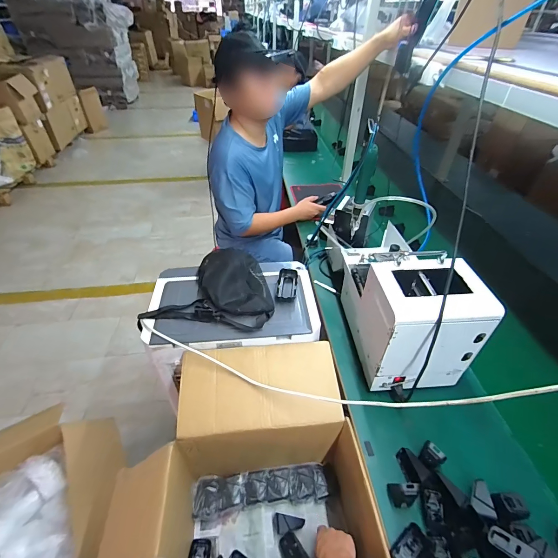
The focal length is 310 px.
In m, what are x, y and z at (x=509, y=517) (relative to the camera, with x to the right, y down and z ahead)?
(0.425, 0.440, 0.576)

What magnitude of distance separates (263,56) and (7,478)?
1.55m

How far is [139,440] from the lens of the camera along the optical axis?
137.8 cm

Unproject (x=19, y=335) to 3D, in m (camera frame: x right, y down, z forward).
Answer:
(-1.542, 0.338, 1.858)

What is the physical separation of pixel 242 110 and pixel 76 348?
1803 mm

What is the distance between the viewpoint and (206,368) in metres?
0.72

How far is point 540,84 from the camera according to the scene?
626 millimetres

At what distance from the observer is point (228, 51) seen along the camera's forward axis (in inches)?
40.80

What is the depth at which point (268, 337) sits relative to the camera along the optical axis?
76.3 centimetres

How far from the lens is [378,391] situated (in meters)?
0.79

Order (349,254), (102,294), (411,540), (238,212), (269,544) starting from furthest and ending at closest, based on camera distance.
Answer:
(102,294) > (238,212) > (349,254) > (269,544) > (411,540)

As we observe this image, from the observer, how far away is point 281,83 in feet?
3.60

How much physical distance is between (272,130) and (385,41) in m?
0.50

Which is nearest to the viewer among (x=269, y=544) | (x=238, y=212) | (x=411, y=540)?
(x=411, y=540)

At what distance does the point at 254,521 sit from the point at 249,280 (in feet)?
1.93

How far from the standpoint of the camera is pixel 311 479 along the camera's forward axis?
2.568ft

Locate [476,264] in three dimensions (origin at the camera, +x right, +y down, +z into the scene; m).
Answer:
(1.227, -0.091, 1.939)

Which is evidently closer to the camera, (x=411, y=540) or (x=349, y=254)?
(x=411, y=540)

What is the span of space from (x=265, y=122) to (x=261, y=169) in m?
0.18

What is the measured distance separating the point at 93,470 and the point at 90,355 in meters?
1.30

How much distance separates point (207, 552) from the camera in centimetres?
69.4

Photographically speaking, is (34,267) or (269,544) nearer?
(269,544)

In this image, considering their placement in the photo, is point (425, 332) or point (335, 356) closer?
point (425, 332)
